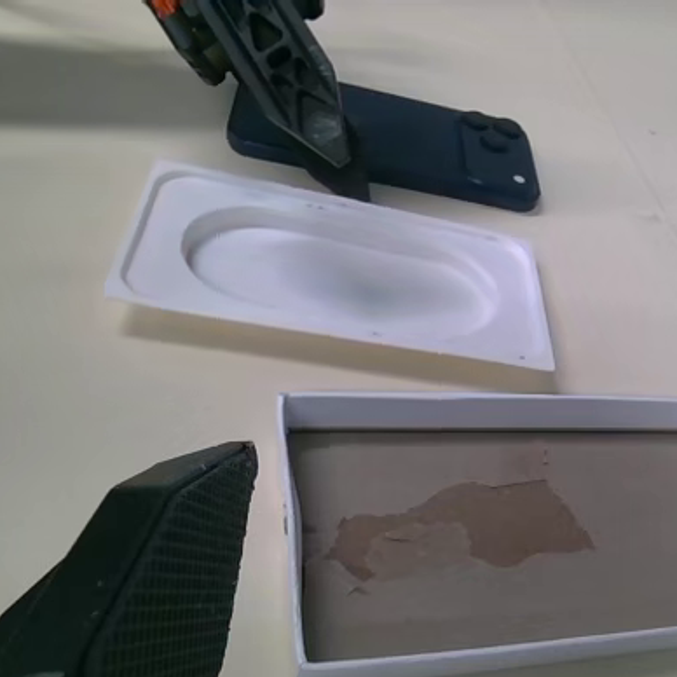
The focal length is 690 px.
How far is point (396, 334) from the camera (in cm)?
27.1
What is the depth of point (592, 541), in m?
0.24
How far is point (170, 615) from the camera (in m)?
0.07
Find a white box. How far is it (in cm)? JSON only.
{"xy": [304, 410], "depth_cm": 23.4}
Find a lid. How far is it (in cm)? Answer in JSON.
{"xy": [229, 248], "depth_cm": 28.2}
